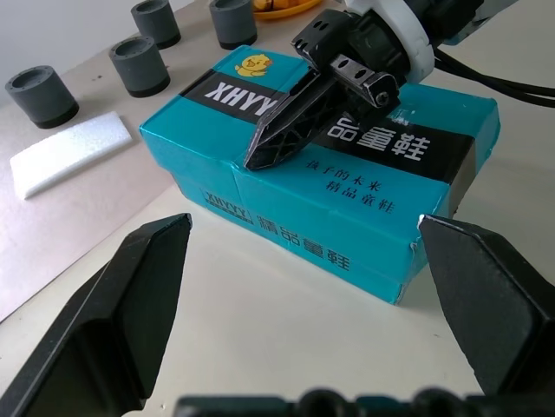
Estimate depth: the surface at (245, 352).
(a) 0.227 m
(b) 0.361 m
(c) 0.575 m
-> (a)
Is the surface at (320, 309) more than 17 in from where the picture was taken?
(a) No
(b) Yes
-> (a)
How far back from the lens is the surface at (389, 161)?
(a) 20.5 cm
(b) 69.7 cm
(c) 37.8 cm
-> (a)
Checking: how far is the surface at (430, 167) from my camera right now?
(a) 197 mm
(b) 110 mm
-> (a)
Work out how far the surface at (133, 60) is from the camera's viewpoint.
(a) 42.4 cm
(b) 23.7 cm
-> (a)
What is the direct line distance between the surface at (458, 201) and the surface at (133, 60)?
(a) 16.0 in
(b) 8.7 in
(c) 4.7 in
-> (a)
